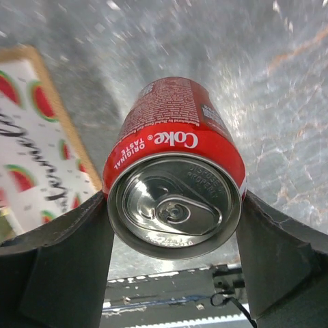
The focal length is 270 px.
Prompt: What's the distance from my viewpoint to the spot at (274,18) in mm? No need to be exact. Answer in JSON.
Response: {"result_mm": 257}

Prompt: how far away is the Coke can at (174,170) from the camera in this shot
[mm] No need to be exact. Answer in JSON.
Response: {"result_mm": 108}

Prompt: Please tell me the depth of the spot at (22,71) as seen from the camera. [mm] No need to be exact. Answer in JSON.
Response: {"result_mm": 284}

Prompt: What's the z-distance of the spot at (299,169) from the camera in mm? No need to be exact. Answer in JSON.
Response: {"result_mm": 322}

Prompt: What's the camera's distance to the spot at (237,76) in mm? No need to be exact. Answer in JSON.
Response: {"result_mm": 284}

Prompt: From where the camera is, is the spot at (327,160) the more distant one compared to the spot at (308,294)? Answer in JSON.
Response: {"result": true}

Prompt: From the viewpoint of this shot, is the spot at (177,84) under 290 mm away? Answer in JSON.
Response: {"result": true}

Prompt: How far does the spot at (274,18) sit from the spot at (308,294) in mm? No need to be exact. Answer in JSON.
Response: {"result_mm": 274}

